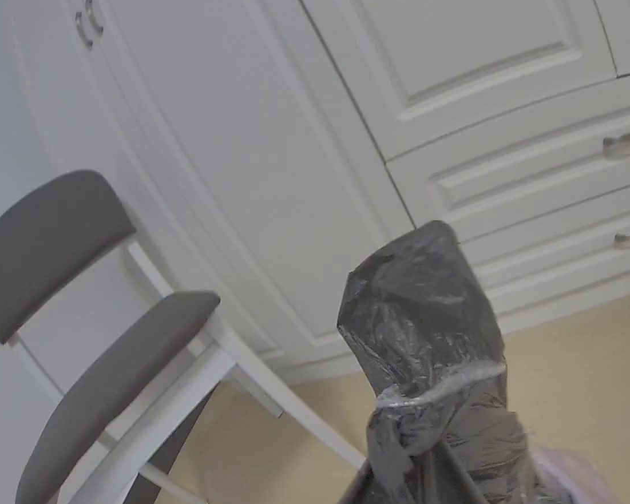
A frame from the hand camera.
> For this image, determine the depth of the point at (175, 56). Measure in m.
0.494
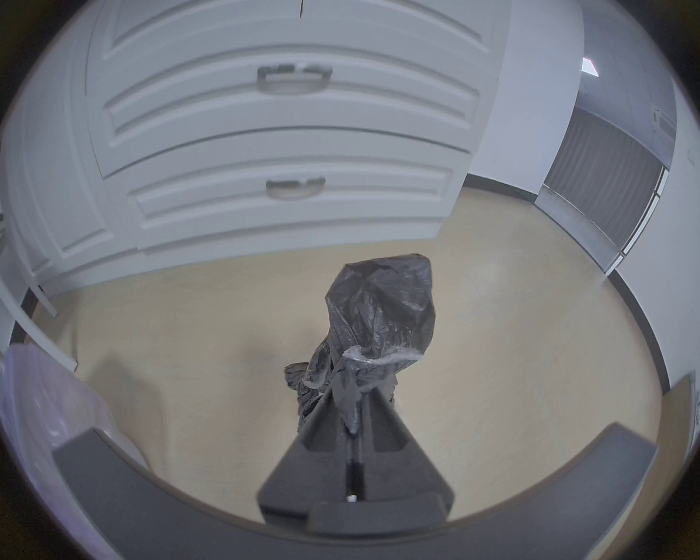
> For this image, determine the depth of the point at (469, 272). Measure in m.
0.467
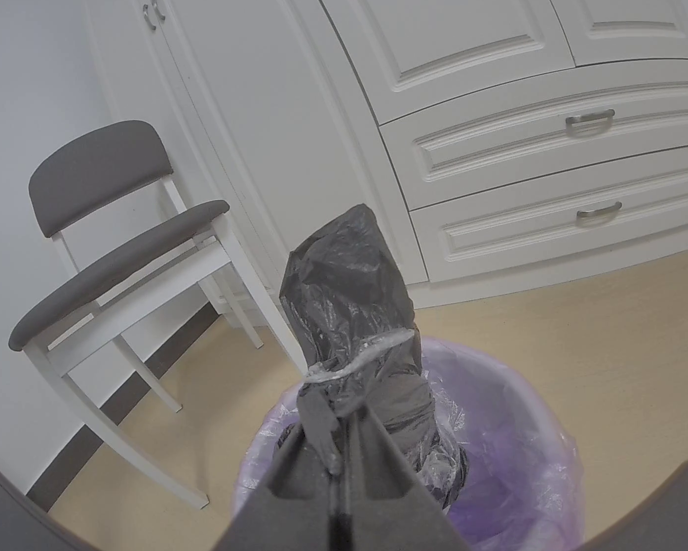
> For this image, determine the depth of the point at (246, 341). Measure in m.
0.872
